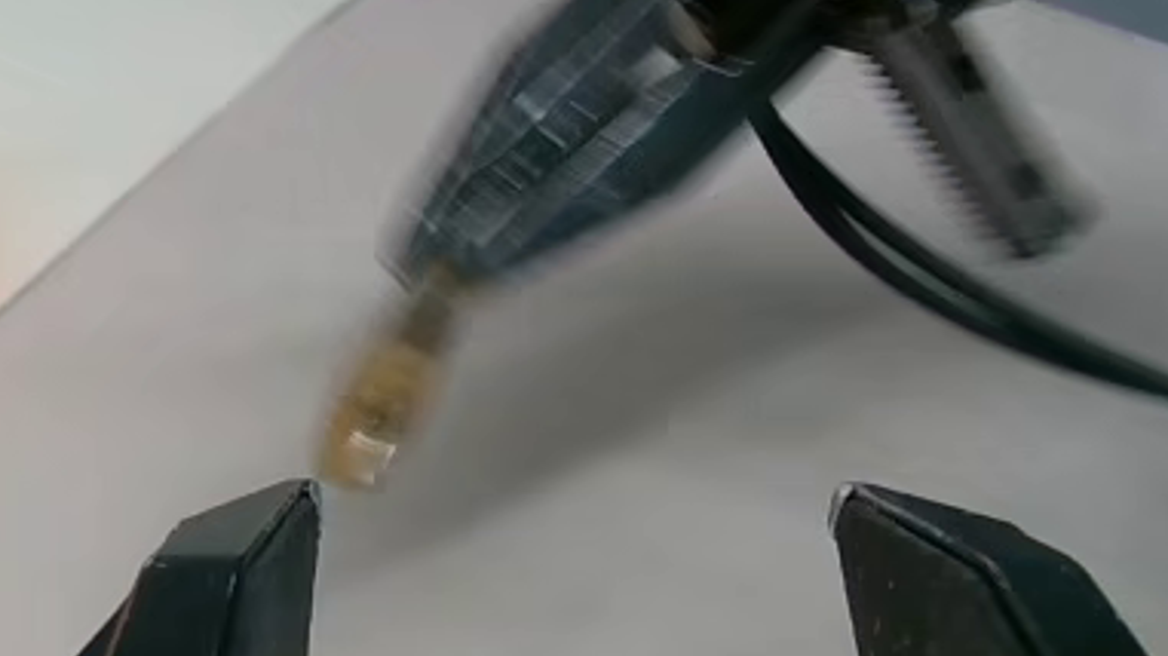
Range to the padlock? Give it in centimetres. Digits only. 14.9
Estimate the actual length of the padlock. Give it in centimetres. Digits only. 3.2
